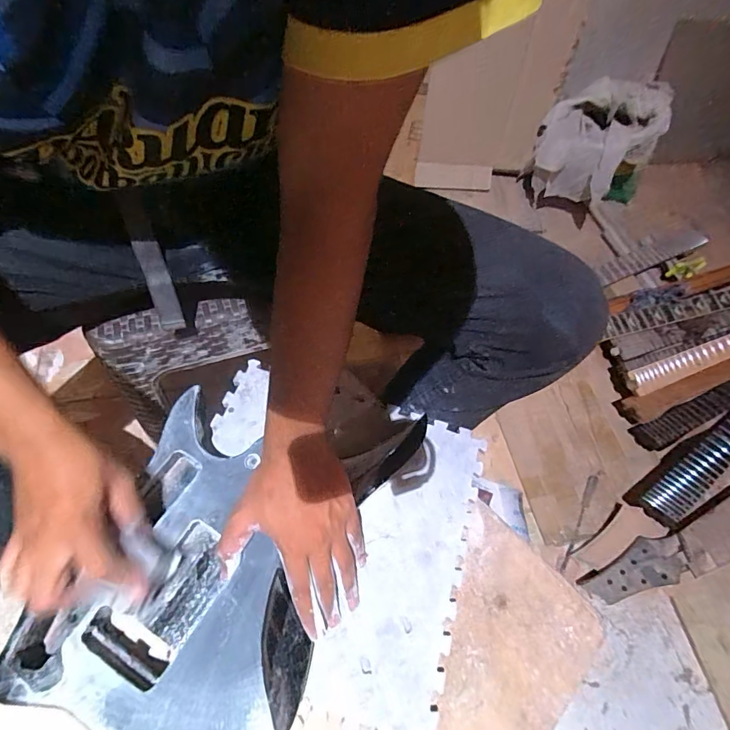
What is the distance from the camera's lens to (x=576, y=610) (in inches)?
17.92

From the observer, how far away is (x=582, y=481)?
0.911m

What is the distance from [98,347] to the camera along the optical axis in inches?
20.31

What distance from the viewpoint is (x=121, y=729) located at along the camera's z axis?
340 millimetres

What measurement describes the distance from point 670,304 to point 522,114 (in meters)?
0.614

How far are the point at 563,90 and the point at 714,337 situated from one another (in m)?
0.704

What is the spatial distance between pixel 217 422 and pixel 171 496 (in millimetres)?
96

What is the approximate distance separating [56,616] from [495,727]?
41.0 cm

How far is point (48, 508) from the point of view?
34.4 centimetres

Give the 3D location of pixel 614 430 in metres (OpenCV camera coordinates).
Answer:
(0.546, 0.143, 0.971)

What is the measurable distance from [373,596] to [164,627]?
19.0 centimetres

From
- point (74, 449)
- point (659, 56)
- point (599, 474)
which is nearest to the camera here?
point (74, 449)

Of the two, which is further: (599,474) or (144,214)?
(599,474)

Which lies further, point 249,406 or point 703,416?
point 703,416

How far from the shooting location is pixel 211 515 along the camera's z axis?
1.377ft

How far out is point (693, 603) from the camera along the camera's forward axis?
32.39 inches

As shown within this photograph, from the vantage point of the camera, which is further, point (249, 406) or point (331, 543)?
point (249, 406)

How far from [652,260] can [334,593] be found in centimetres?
119.4

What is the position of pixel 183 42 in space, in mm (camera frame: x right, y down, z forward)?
(-98, -174, 240)

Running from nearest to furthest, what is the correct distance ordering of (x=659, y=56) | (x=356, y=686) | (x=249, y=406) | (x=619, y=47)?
(x=356, y=686) → (x=249, y=406) → (x=619, y=47) → (x=659, y=56)

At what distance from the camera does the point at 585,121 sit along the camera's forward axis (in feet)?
3.575

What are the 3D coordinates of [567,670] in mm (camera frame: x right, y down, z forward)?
(196, 295, 429)

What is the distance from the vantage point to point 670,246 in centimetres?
119.8
